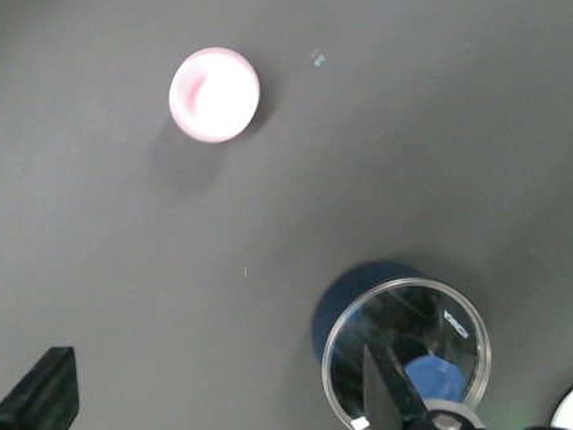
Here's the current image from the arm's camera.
* **pixel (172, 135) distance from lens (mm):** 500
* **point-to-point distance the pink cup at (214, 94)–pixel (328, 45) (mm):** 139
* **direct distance pixel (353, 19)–pixel (258, 358) (mm):** 380
* **foreground pick, pixel (226, 131) vs pixel (117, 197):** pixel (226, 131)
* **the pink cup at (214, 94) distance to camera (mm):** 463
* **more distant: pixel (353, 19) or pixel (524, 397):** pixel (524, 397)
* **dist pixel (117, 197) to pixel (226, 131) (mm):** 151
